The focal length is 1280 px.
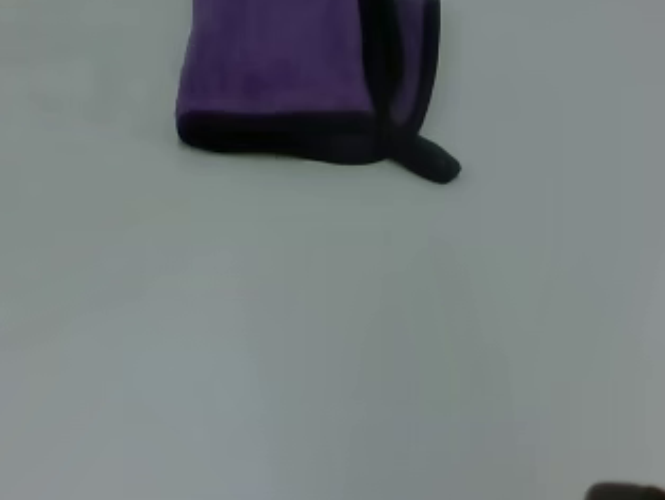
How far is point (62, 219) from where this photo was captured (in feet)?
1.815

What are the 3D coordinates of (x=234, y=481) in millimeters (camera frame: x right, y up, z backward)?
(-38, -89, -496)

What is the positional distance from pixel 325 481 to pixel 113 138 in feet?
0.614

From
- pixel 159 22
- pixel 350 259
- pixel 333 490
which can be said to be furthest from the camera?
pixel 159 22

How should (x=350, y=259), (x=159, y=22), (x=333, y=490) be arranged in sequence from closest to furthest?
(x=333, y=490), (x=350, y=259), (x=159, y=22)

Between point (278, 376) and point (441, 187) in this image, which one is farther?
point (441, 187)

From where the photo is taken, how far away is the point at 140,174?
569mm

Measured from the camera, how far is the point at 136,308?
533mm

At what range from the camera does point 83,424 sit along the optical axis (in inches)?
19.81

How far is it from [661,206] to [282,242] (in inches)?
6.65

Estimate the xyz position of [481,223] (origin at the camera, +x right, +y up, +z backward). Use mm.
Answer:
(65, 12, -569)

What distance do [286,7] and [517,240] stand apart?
15.5cm

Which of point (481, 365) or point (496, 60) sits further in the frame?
point (496, 60)

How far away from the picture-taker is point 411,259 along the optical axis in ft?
1.825

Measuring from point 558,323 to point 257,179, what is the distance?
0.144 metres

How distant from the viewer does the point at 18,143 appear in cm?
57.2

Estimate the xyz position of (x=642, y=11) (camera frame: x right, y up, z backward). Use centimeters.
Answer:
(15.1, 11.7, -64.3)

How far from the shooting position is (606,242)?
0.569m

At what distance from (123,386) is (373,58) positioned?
0.193 m

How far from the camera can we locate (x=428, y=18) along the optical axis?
610mm

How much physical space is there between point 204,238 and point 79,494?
125 mm

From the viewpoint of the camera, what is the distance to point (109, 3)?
62.1 cm

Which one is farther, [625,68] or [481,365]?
[625,68]
